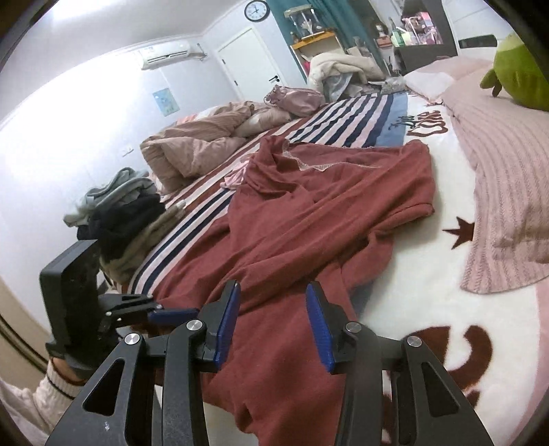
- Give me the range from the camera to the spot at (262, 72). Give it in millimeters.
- That's 2593mm.
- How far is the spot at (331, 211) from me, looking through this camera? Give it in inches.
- I'd estimate 8.1in.
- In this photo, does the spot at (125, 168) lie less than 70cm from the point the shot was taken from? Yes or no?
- yes
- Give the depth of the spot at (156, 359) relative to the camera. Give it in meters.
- It's roughly 0.062m from the lens.
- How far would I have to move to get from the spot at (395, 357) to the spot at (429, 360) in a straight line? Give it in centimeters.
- ~1.5cm
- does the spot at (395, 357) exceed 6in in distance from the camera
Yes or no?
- no
